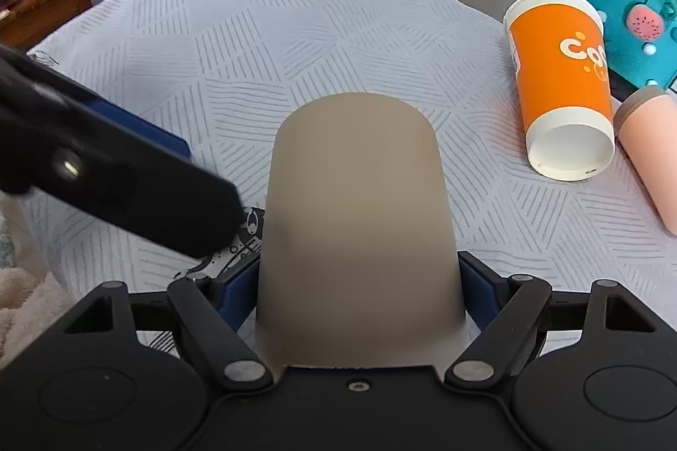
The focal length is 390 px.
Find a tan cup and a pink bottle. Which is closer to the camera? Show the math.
Tan cup: at (359, 221), depth ~ 10.9 cm
Pink bottle: at (670, 163), depth ~ 21.5 cm
Depths: 10.9 < 21.5
Answer: tan cup
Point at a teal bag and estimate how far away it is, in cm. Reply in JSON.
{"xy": [634, 18], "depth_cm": 54.1}
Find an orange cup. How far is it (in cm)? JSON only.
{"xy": [561, 91], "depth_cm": 21.3}
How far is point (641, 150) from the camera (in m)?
0.241
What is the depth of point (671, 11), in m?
0.493
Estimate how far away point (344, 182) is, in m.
0.117
